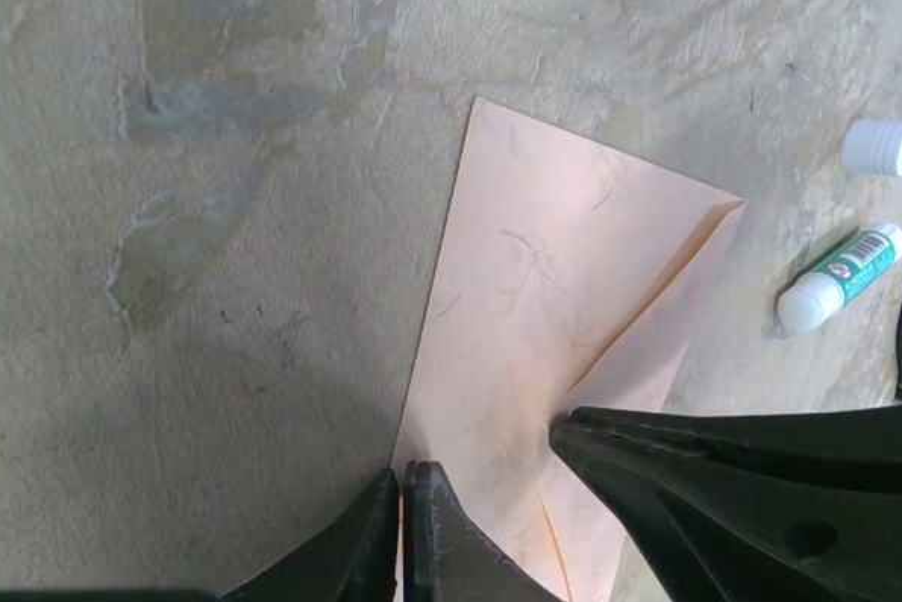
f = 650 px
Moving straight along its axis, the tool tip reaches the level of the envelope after 2.2 in.
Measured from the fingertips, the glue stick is 7.7 in away.
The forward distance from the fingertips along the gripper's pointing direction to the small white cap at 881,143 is 5.6 in.
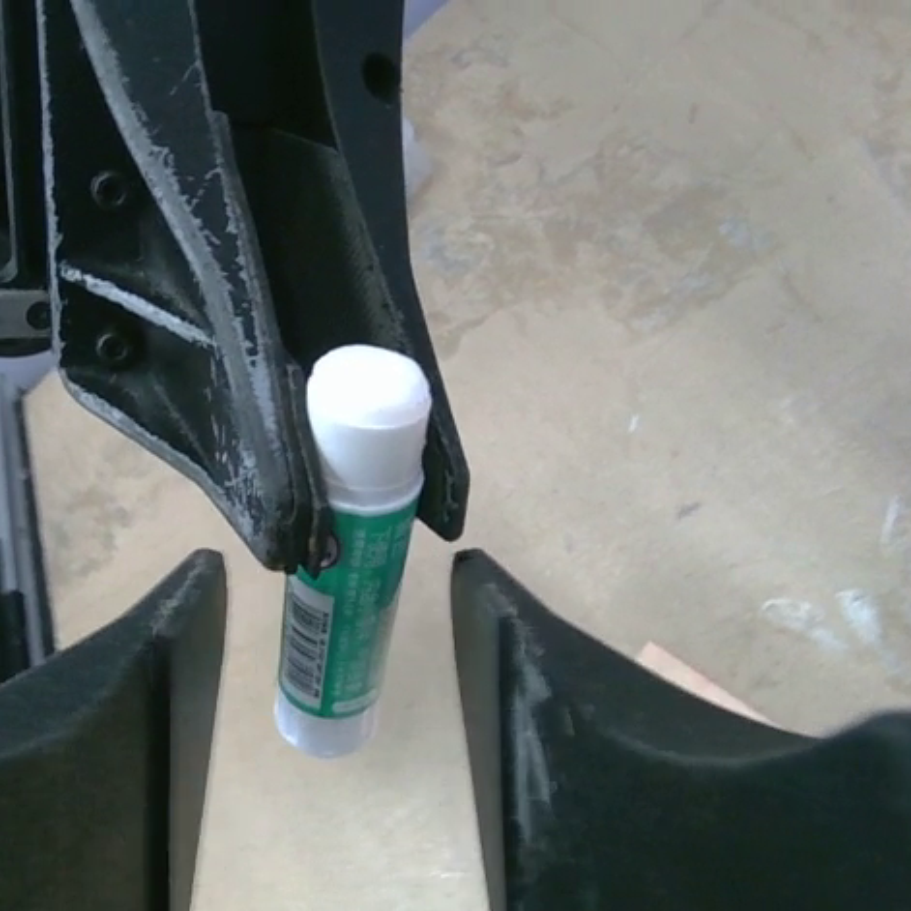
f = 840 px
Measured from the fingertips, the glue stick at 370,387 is 2.0 in away.
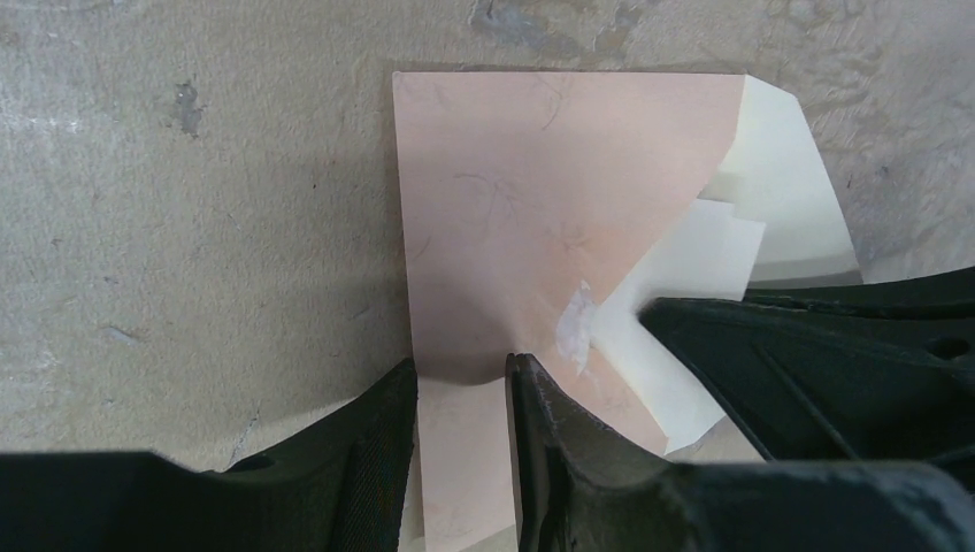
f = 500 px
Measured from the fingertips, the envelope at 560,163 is 2.5 in away.
